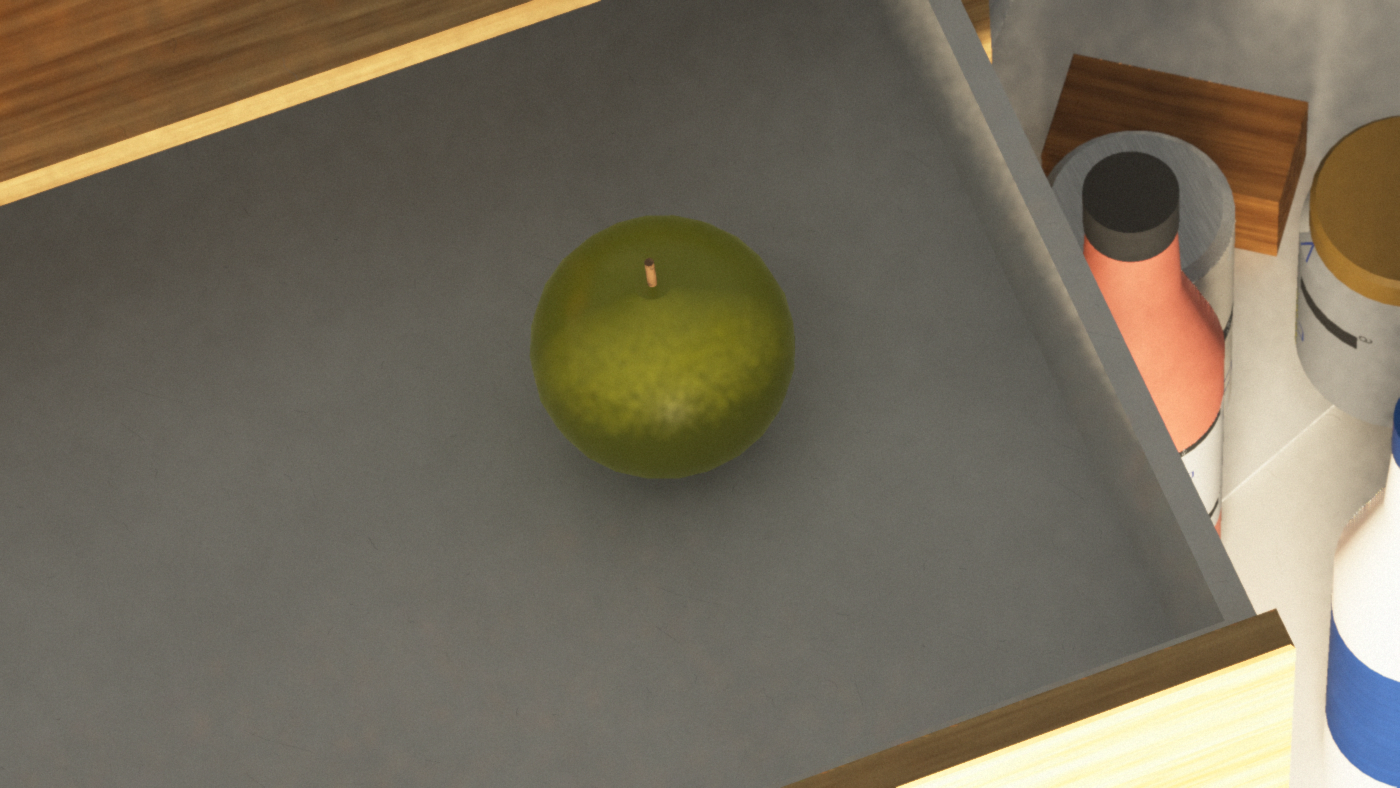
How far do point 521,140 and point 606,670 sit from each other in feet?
0.56

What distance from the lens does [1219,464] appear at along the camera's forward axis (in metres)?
1.71

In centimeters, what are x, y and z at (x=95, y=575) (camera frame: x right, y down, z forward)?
(-16.1, 4.8, 137.1)

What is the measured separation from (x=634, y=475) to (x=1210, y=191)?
0.42 metres

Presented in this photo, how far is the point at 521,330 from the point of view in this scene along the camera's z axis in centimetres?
140.0

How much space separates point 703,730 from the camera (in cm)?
133.4

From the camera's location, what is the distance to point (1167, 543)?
51.36 inches

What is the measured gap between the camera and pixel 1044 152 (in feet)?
6.00

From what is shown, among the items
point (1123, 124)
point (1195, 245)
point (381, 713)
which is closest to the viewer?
point (381, 713)

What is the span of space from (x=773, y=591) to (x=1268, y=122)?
20.84 inches

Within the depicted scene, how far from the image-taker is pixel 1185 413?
1.65m

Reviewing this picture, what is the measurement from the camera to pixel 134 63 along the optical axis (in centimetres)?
134.6

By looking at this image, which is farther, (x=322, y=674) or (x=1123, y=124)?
(x=1123, y=124)

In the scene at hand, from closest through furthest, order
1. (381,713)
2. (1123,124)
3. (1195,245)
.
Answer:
(381,713), (1195,245), (1123,124)

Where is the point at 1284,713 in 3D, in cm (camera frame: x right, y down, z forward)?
(14.5, 7.9, 127.5)

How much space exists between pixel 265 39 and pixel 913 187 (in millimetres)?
189

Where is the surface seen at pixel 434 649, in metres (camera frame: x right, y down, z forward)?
(-0.070, 0.067, 1.352)

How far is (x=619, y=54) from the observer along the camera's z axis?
144.4 centimetres

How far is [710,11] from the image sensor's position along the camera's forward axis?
1449mm

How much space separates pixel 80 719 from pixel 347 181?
0.18m

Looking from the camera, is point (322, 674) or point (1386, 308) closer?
point (322, 674)

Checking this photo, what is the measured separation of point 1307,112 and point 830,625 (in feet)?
1.79
